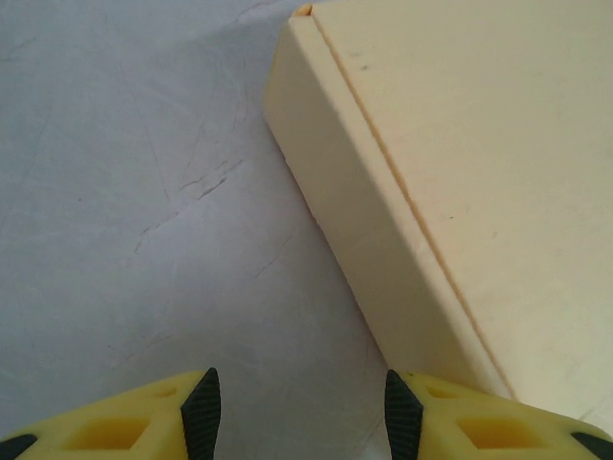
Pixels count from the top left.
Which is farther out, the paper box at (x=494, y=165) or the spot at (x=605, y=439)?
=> The paper box at (x=494, y=165) sits farther back.
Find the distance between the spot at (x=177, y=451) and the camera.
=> 6.2 centimeters.
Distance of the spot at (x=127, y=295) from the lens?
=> About 10.4 centimeters.
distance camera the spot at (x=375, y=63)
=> It's 9.1 centimeters away.
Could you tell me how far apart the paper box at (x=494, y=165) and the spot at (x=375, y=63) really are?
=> That's roughly 3.5 centimeters.
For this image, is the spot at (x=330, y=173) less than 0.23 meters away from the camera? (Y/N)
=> Y
